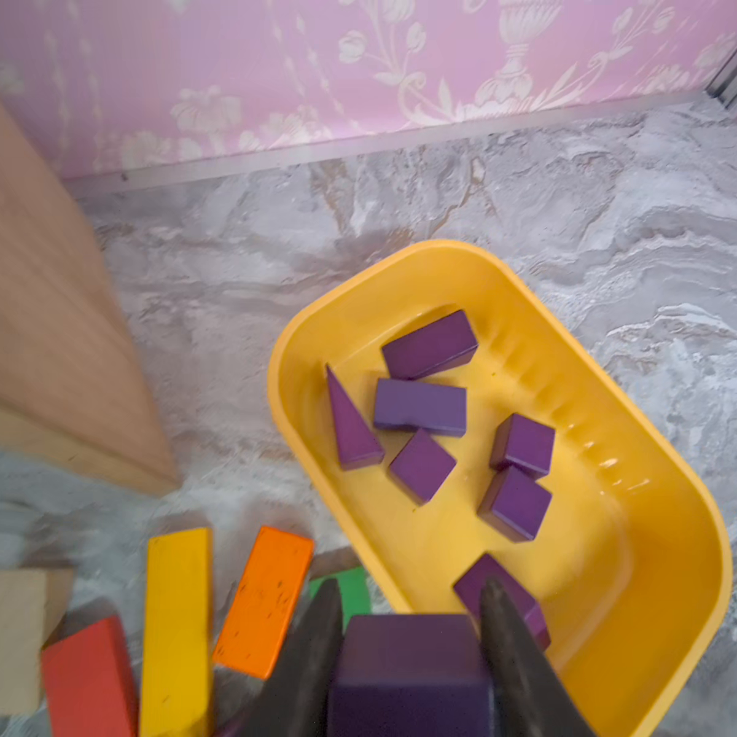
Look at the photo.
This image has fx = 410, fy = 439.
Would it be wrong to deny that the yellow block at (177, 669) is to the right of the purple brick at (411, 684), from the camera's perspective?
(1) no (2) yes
1

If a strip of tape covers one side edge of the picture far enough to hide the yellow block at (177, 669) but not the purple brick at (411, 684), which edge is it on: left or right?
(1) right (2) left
2

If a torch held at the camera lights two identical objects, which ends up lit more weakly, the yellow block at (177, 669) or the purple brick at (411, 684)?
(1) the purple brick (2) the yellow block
2

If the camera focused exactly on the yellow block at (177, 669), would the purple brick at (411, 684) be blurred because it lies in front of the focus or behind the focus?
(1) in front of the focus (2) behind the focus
1

